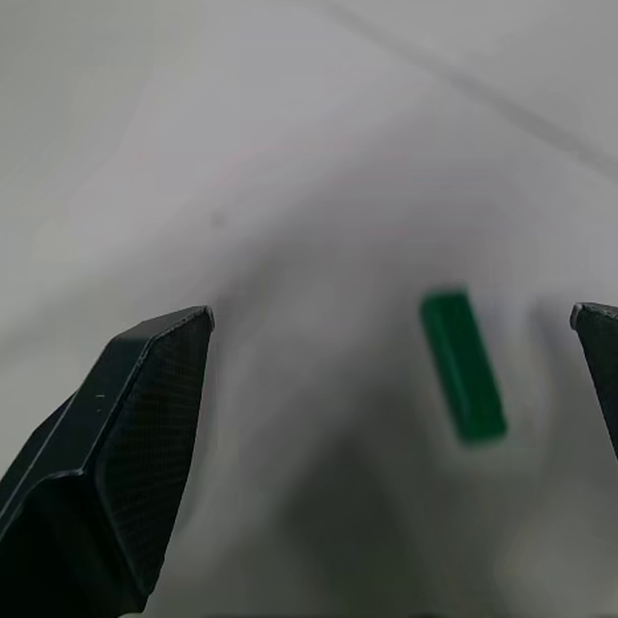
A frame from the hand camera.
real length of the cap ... 3.5 cm
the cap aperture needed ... 1.2 cm
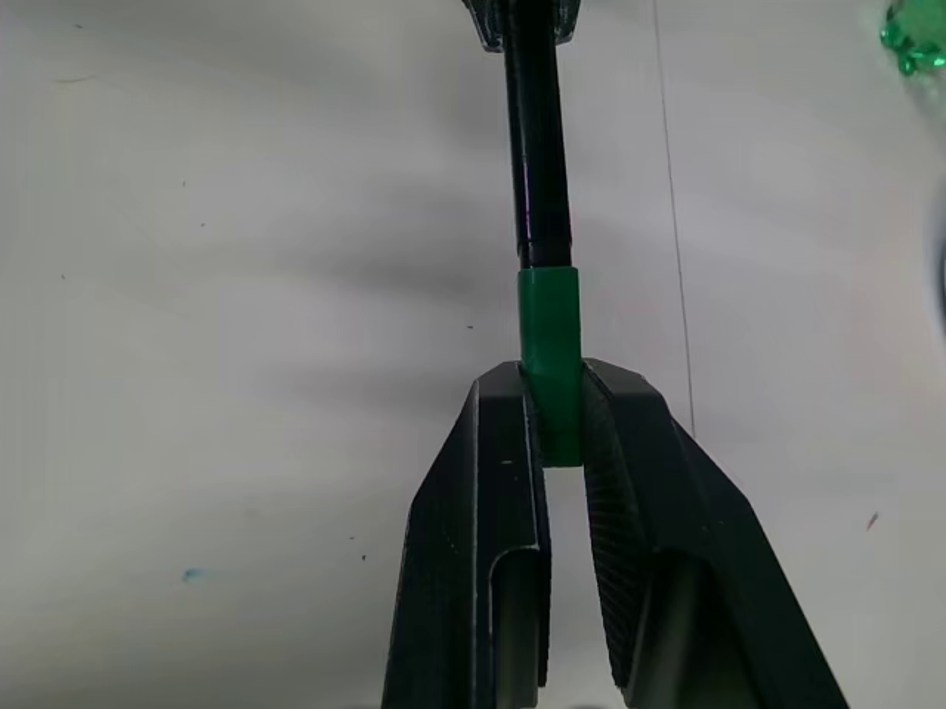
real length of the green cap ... 3.2 cm
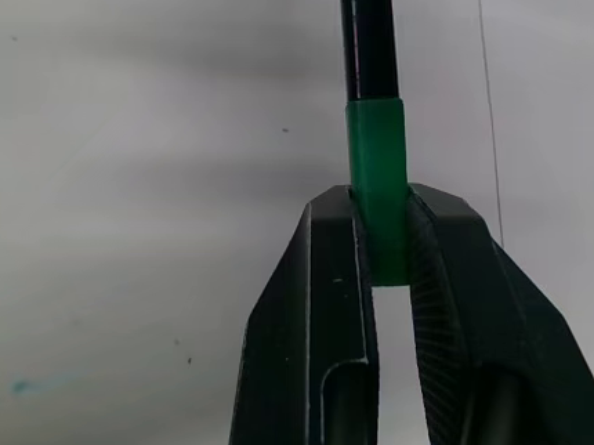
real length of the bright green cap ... 3.2 cm
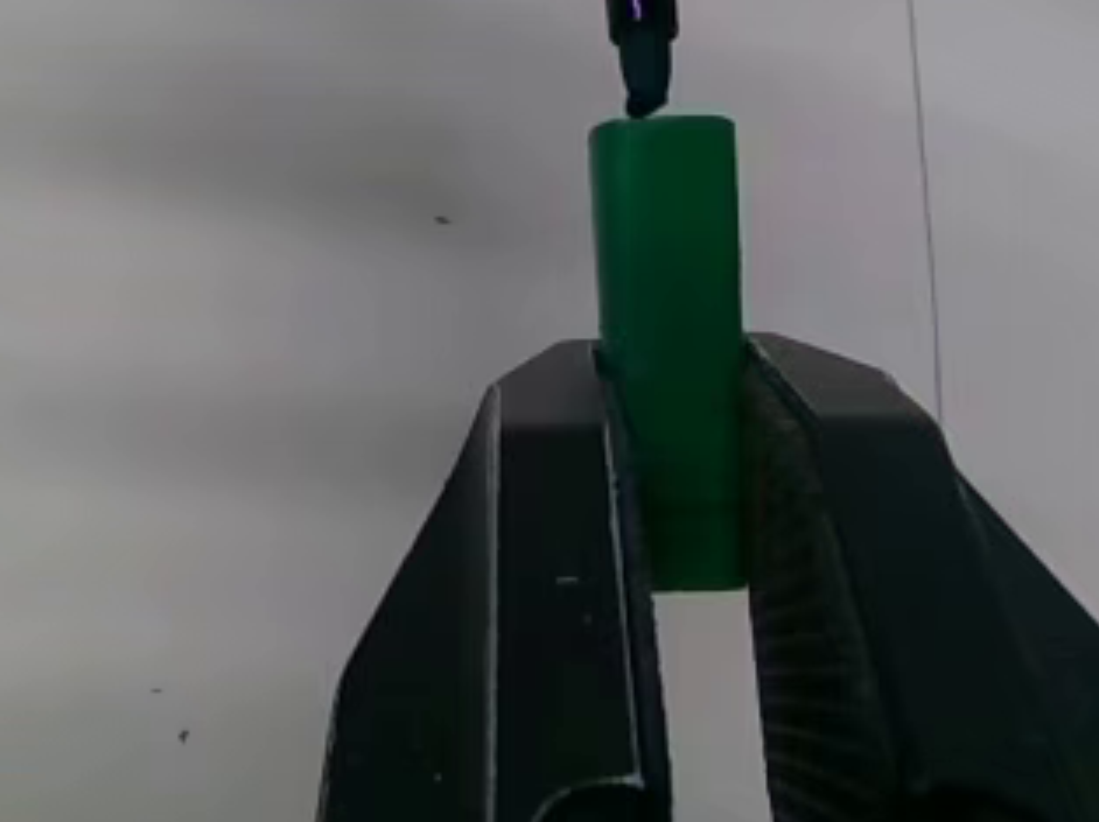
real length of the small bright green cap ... 3.3 cm
